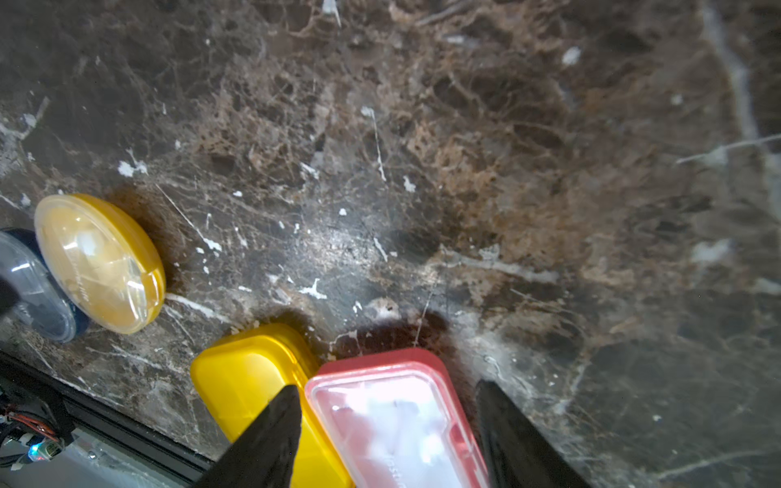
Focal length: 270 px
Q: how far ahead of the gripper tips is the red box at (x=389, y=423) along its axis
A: Close to 0.011 m.
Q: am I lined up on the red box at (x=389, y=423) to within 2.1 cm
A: nope
